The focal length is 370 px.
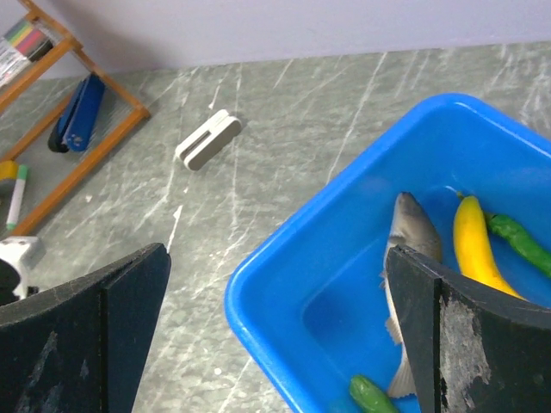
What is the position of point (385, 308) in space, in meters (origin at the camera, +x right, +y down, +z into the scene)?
(0.121, 0.112, 0.406)

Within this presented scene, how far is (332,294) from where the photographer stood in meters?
0.43

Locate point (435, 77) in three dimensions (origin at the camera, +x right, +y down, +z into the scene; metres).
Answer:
(0.225, -0.181, 0.513)

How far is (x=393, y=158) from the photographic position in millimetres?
365

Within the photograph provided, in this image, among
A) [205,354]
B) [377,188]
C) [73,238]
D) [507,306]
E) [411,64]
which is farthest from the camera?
[73,238]

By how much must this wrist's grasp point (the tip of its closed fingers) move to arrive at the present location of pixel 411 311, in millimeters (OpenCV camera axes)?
(43, 16, -31)

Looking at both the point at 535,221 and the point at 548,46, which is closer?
the point at 535,221

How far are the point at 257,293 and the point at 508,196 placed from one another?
0.27 m

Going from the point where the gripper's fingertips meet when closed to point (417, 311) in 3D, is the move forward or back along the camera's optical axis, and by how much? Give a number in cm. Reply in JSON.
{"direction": "back", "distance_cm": 3.8}

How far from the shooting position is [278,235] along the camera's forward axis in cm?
34.8

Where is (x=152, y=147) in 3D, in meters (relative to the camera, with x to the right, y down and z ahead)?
(-0.202, -0.097, 0.623)

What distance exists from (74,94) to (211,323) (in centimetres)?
49.0

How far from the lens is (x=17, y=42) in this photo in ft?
1.83

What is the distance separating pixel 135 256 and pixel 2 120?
2.799ft

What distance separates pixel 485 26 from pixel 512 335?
1.827 ft

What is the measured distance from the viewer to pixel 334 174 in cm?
50.0

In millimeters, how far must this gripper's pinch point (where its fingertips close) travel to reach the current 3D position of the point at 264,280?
215

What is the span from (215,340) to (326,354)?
5.44 inches

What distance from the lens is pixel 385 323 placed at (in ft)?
1.31

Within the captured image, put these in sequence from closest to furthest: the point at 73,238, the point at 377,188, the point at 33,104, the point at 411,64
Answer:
the point at 377,188 → the point at 411,64 → the point at 73,238 → the point at 33,104

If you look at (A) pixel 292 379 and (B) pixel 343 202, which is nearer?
(A) pixel 292 379

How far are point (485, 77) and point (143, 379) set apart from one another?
23.32 inches

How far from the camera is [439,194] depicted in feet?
1.44

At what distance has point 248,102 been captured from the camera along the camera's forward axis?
60.1cm

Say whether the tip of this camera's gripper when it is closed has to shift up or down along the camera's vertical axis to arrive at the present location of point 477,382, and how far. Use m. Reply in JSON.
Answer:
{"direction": "down", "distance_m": 0.019}

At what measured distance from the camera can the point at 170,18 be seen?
1.946 feet

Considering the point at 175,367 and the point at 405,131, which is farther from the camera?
the point at 175,367
